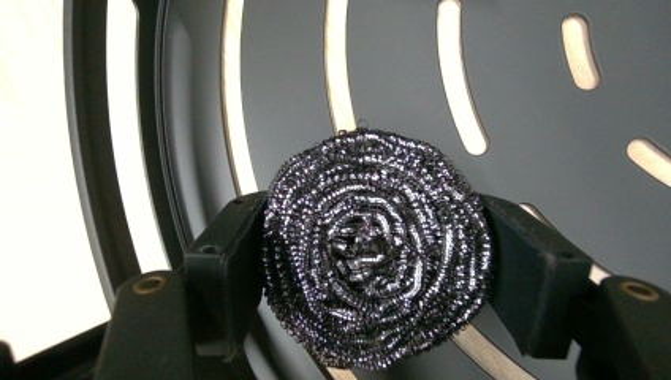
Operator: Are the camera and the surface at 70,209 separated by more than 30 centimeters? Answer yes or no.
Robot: No.
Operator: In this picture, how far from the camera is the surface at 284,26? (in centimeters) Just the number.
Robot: 12.9
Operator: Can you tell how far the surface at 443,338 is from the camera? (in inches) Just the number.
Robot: 3.1
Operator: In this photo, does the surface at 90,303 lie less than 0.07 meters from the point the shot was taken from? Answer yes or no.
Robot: No.
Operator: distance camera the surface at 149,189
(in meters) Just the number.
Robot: 0.132
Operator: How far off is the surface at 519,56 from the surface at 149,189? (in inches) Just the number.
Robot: 5.6
